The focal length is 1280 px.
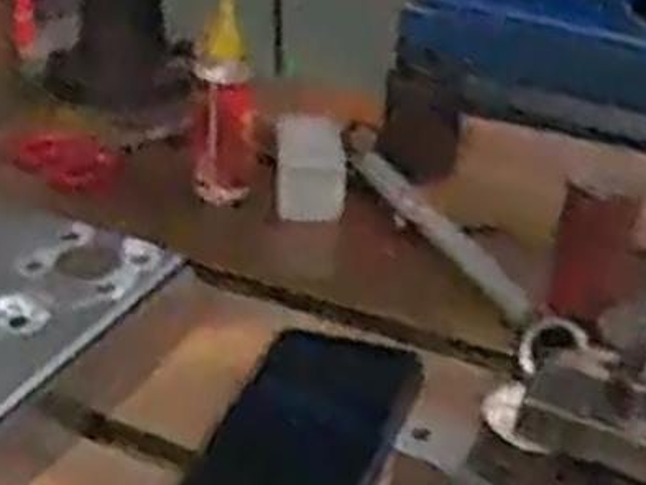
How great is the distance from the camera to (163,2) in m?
1.022

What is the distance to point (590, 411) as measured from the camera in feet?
1.593

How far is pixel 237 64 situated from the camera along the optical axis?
80.0cm

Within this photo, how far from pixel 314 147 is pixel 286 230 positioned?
0.065 metres

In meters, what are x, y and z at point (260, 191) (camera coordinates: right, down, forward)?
(-0.041, -0.034, 0.835)

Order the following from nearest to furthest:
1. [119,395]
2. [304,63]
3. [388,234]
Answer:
[119,395], [388,234], [304,63]

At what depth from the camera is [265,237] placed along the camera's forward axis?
84.8 cm

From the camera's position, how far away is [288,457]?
57.1 centimetres

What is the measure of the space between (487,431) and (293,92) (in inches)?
26.24

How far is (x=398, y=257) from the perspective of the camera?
2.582 ft

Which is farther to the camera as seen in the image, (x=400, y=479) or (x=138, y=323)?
(x=138, y=323)

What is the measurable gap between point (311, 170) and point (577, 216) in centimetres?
19.0

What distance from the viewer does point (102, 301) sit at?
24.91 inches

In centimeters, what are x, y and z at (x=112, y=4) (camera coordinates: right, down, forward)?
(-16.8, -19.0, 100.0)

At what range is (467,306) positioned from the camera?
2.500ft

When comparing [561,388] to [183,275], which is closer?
[561,388]

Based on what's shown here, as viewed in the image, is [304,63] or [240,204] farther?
[304,63]

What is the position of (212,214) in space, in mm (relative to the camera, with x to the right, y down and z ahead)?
(-73, -19, 835)

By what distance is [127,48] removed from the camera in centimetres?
102.5

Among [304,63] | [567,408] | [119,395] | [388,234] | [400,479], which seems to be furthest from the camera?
[304,63]

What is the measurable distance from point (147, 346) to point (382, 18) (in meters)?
0.579

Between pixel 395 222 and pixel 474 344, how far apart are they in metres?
0.090

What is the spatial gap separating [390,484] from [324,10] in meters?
0.639
